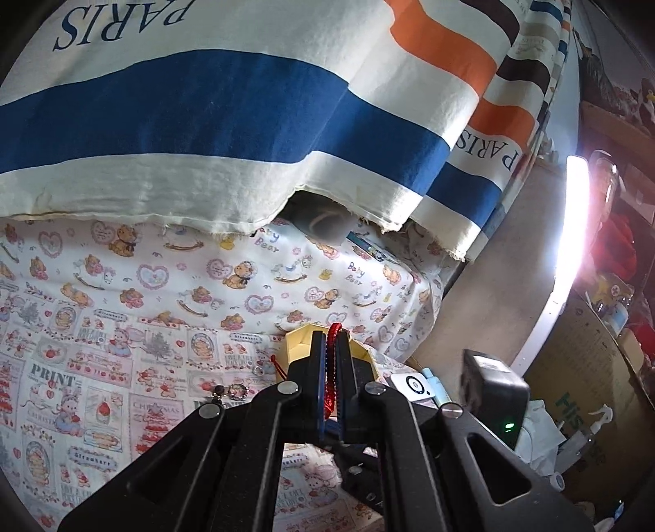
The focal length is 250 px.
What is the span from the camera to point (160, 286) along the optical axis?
8.87 inches

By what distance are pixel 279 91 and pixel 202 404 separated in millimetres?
256

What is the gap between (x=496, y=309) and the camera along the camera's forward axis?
373mm

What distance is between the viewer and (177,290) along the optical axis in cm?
23.8

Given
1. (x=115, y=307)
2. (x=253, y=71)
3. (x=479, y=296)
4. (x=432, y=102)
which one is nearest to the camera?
(x=253, y=71)

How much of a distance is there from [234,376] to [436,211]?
0.358m

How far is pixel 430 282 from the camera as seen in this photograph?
0.435 meters

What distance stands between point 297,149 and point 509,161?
12.04 inches

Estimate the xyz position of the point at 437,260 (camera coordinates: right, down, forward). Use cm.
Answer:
(22.6, -2.7, 47.7)

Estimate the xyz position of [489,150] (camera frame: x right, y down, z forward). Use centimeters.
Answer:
(23.6, -17.8, 27.6)

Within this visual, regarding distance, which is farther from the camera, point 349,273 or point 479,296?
point 479,296

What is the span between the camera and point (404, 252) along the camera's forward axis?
50.1 cm

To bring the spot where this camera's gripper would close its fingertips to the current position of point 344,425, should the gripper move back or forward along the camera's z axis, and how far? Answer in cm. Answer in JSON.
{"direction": "back", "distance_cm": 6.6}

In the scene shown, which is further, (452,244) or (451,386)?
(451,386)

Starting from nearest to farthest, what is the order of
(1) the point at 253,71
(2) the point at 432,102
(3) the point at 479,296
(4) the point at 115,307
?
(1) the point at 253,71
(2) the point at 432,102
(4) the point at 115,307
(3) the point at 479,296

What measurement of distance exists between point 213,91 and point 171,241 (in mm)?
155

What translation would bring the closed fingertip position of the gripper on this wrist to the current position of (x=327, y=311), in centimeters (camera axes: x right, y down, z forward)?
(0.2, 2.1, 23.2)

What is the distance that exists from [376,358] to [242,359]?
9.34 inches

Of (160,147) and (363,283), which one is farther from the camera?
(363,283)

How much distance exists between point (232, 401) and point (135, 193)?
205mm

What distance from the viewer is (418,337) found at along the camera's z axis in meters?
0.489

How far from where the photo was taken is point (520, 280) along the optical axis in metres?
0.343

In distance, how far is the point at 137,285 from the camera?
0.211 meters

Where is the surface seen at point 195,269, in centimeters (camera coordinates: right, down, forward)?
(-13.4, -0.4, 23.4)

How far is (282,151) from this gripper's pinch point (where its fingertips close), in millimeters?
108

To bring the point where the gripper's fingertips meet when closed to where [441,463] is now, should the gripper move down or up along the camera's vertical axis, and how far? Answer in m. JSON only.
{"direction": "down", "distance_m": 0.019}

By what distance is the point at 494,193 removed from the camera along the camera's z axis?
27.4 centimetres
